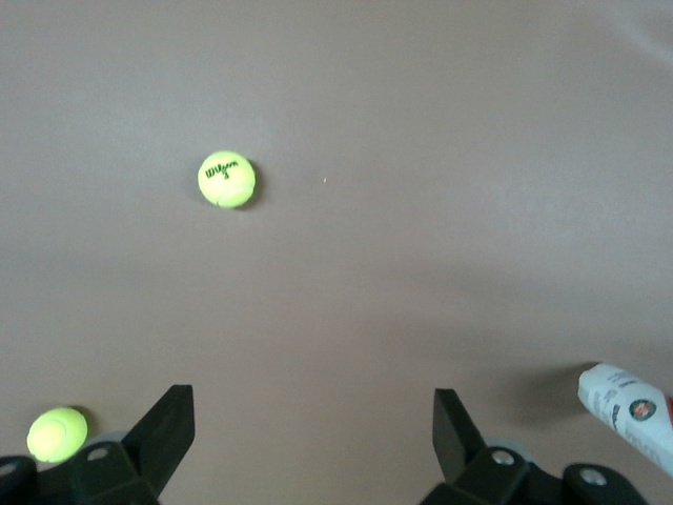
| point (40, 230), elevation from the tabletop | 0.0 cm. |
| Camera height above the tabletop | 55.3 cm. |
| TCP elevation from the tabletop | 39.8 cm. |
